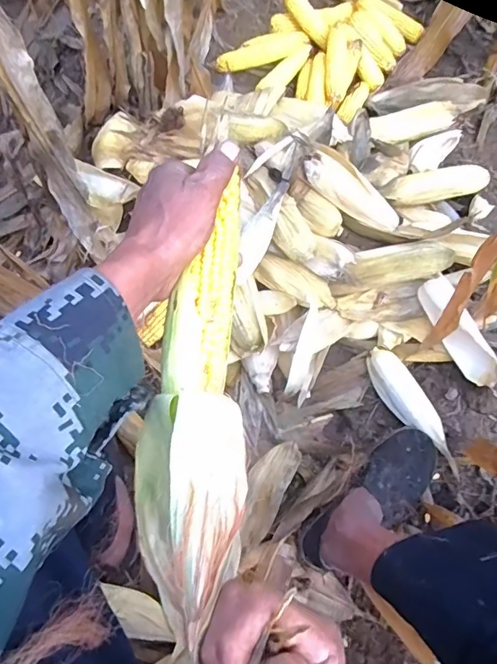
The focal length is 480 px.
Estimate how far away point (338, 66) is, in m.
1.104
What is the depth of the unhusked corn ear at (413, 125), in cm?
108.7
